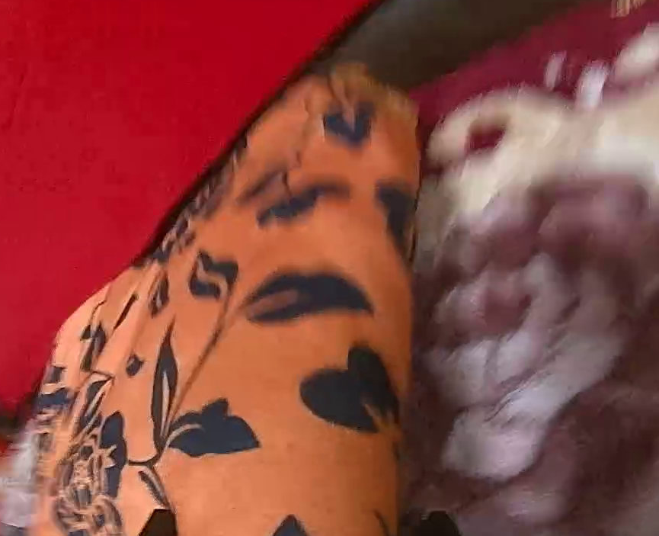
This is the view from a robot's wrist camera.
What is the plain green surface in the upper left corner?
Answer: The plain surface in the upper left is red, not green.
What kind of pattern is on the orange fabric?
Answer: Dark flowers and leaves
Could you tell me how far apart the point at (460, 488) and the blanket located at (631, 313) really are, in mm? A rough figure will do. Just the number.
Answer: 80
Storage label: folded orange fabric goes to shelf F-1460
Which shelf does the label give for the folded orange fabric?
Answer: The label gives shelf F-1460.
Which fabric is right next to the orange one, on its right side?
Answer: The blurry maroon and cream one
